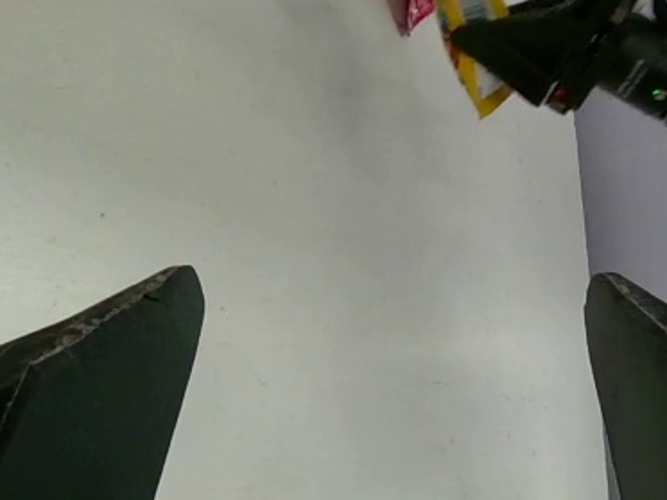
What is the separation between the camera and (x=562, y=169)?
0.867 meters

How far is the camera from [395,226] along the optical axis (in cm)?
59.6

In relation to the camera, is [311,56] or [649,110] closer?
[649,110]

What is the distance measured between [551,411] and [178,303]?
0.685m

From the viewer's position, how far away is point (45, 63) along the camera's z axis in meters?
0.391

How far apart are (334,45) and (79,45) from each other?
0.224 m

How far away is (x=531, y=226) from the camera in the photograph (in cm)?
77.9

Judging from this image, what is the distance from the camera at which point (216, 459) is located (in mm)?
437

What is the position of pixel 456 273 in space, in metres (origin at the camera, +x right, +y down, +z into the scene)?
(0.116, 0.021, 0.655)

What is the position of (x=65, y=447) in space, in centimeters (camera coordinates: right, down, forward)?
(-3.6, 2.6, 10.1)

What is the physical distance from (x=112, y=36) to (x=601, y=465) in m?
0.707

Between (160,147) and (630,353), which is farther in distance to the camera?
(160,147)

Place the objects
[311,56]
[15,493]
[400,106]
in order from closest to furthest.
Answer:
[15,493] → [311,56] → [400,106]

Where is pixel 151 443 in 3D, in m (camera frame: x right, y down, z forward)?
(-0.032, 0.034, 0.131)

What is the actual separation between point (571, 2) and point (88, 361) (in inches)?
15.83

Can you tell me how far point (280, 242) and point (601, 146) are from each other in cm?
62.0

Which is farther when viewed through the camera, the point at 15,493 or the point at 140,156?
the point at 140,156

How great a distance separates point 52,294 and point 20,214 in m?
0.044

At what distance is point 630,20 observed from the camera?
400 mm

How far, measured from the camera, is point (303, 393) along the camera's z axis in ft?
1.627

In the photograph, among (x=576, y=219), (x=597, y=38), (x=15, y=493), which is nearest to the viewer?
(x=15, y=493)

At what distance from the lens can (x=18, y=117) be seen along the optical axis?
37.7cm

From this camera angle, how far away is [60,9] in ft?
1.313
